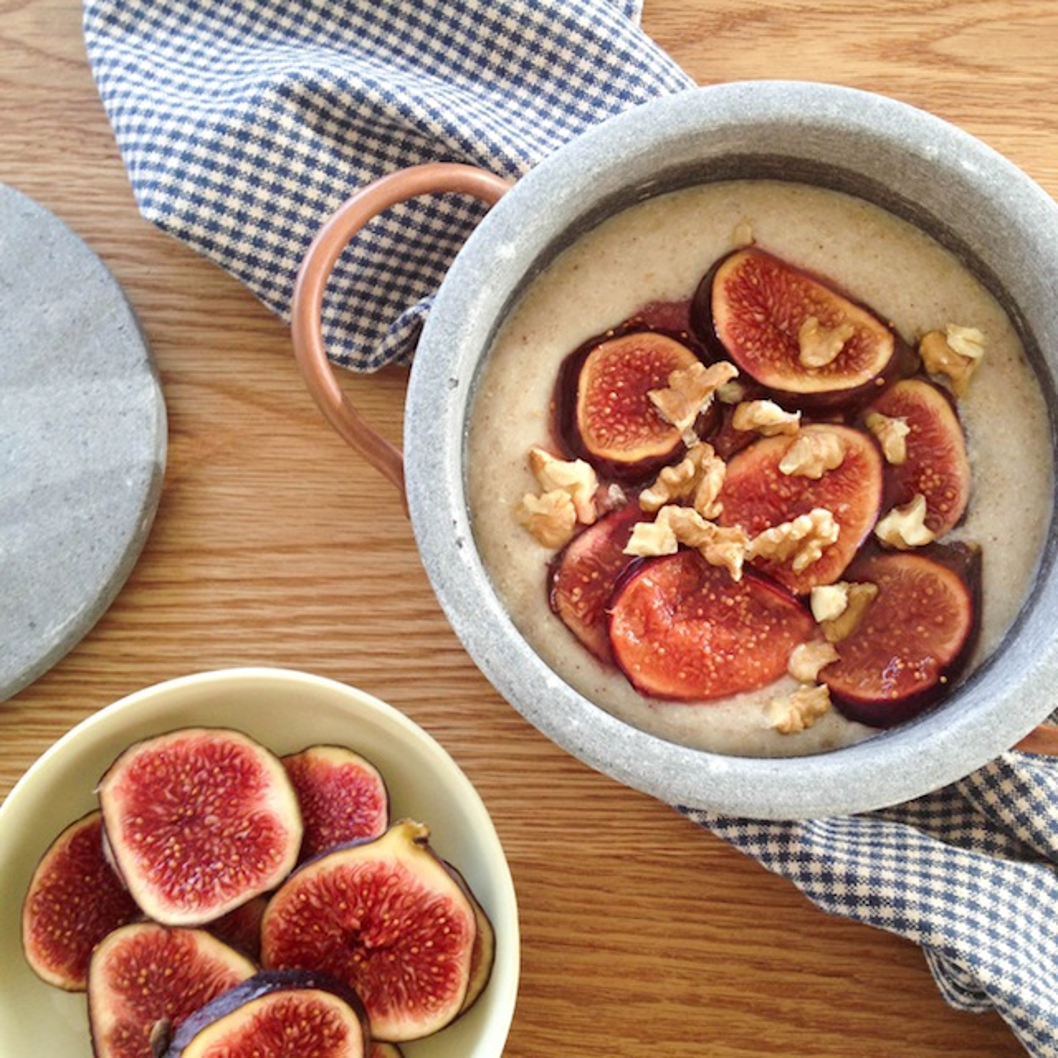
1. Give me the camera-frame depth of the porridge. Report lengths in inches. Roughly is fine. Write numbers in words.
Eighteen inches
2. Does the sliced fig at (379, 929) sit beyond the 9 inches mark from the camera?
Yes
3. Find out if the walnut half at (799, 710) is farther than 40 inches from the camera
No
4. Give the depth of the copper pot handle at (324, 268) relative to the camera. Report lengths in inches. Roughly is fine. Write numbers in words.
Seventeen inches
